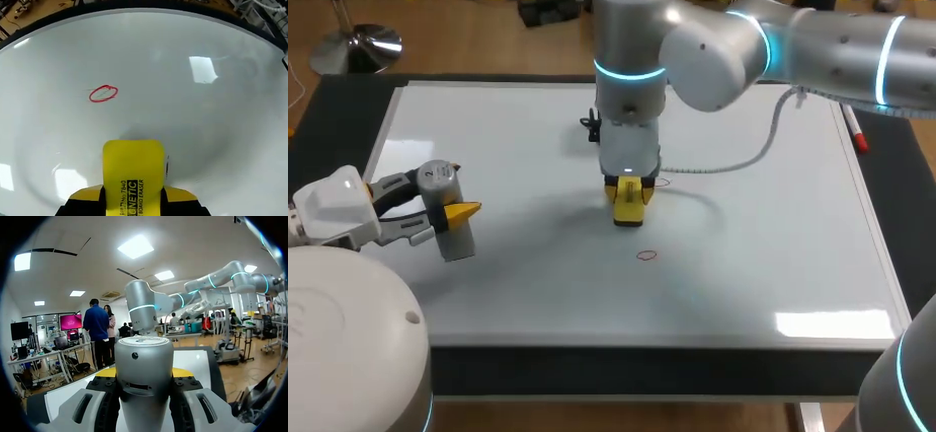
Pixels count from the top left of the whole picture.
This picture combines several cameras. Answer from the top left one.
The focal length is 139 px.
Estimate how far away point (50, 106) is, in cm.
14.7
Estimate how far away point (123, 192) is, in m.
0.10
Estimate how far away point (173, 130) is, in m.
0.14
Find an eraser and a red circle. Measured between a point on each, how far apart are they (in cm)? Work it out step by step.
Eraser: at (134, 190), depth ≈ 9.6 cm
Red circle: at (103, 93), depth ≈ 14.8 cm
Difference across the image ≈ 9.0 cm
Depth difference = 14.8 − 9.6 = 5.2 cm
Straight-line distance = √(difference across the image² + depth difference²) = √(9.0² + 5.2²) = 10.4 cm
